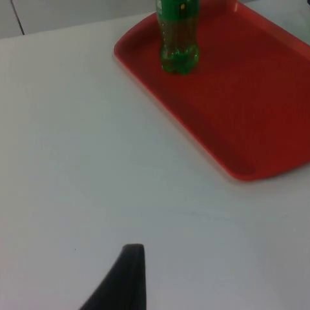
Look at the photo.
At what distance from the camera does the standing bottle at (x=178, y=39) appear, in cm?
The camera is 57.1 centimetres from the standing bottle at (x=178, y=39).
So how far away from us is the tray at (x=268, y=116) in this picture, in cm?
It's roughly 54.9 centimetres from the lens.
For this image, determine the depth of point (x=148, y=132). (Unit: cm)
54.6 centimetres or so.
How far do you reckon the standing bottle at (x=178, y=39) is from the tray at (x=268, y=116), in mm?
roughly 169 millimetres
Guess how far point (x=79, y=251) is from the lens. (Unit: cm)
43.5 centimetres or so.
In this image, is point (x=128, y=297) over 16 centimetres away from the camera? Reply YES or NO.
NO
